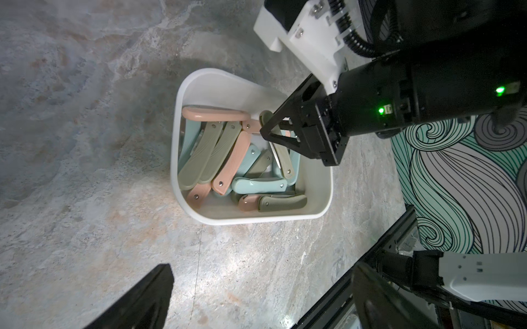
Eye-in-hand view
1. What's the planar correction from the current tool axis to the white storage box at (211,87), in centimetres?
Left by 6.0 cm and up by 6.8 cm
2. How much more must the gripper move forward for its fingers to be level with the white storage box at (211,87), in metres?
0.184 m
